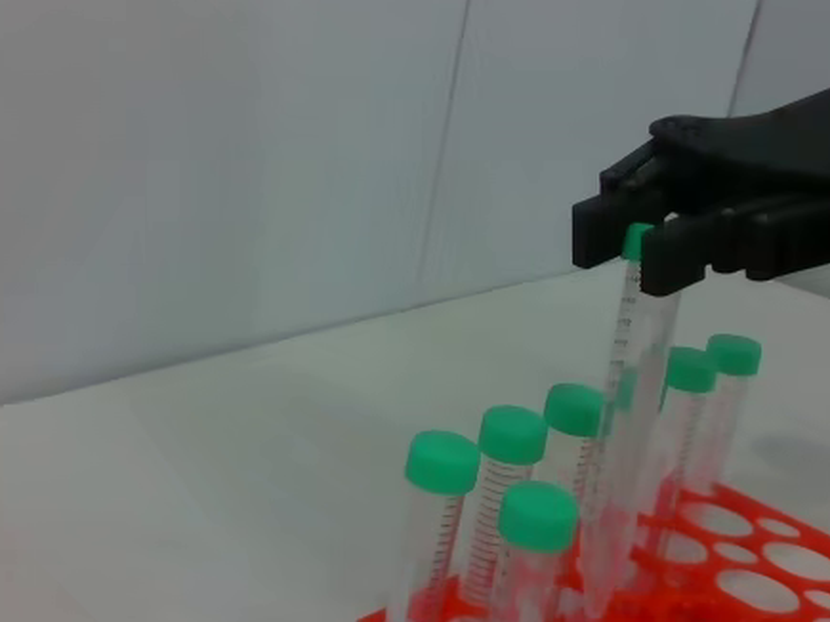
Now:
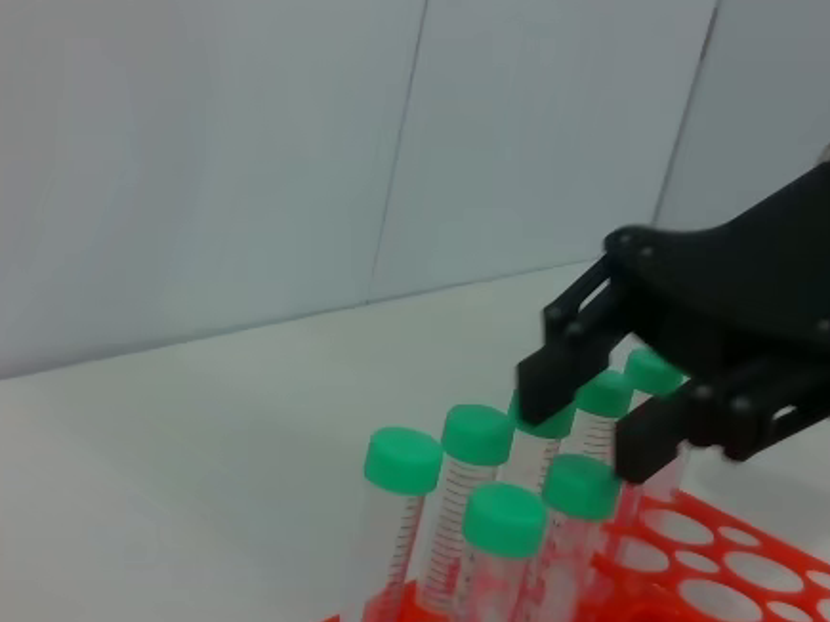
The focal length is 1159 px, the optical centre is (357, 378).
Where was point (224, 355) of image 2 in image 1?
[273, 360]
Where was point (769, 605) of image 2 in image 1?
[807, 594]
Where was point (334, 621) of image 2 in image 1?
[380, 614]
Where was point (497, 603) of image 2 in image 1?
[533, 595]
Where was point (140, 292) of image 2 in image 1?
[191, 302]
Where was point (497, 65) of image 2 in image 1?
[534, 68]
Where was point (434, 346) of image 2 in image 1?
[478, 346]
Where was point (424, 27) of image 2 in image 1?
[461, 34]
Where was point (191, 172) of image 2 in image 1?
[238, 185]
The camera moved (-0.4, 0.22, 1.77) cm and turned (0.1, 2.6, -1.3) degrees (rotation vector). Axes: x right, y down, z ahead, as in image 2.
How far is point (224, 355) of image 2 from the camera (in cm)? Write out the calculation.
In image 1: (273, 360)
Lens distortion: small
Corrected for the turn = (273, 360) rotated by (-0.1, -2.6, 1.3) degrees = (220, 359)
Shift in x = 220 − 224 = -4 px, too small to triangulate
Depth by eye ≈ 66.0 cm
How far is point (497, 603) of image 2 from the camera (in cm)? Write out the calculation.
In image 1: (533, 595)
Lens distortion: small
Corrected for the turn = (533, 595) rotated by (-0.1, -2.6, 1.3) degrees = (475, 599)
Shift in x = 475 − 497 = -22 px
Pixels from centre = 475 − 357 = 118 px
Depth = (focal length × move right − pixels from centre × move ahead) ÷ shift = (1159 × (-0.4) − 118 × 1.77) ÷ (-22) = (-463.6 − 208.86) ÷ (-22) = -672.46 ÷ (-22) = 30.6 cm
